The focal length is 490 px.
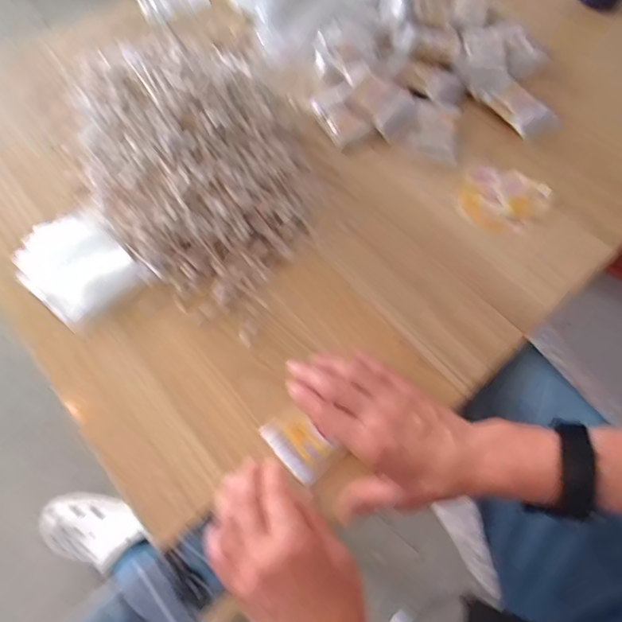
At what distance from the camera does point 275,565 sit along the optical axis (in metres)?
0.323

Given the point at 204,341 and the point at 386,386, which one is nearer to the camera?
the point at 386,386

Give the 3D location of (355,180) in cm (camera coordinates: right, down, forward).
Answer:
(5.3, -15.6, 57.8)

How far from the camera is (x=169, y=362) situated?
0.480 m

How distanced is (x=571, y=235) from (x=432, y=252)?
0.156 meters

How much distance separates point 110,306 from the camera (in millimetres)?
500

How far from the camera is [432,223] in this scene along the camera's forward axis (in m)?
0.550

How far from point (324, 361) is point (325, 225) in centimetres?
17.6

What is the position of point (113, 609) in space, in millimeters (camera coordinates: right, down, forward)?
(-154, 233, 378)

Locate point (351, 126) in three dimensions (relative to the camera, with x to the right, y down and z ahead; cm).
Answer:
(5.0, -22.8, 59.8)

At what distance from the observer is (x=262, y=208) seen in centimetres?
51.4

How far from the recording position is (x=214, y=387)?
471 millimetres

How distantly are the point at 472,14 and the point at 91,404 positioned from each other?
27.40 inches

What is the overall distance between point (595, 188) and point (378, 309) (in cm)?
30.1

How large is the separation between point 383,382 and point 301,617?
0.184 m

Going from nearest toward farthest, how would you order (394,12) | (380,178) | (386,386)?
(386,386), (380,178), (394,12)

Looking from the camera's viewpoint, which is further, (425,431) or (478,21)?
(478,21)

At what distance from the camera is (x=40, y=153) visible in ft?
1.999

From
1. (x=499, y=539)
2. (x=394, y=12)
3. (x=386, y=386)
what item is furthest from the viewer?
(x=394, y=12)

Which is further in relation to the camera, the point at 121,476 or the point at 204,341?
the point at 204,341

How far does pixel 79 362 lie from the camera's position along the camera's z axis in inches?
18.72

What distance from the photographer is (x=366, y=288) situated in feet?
1.688

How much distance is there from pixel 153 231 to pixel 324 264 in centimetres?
18.5
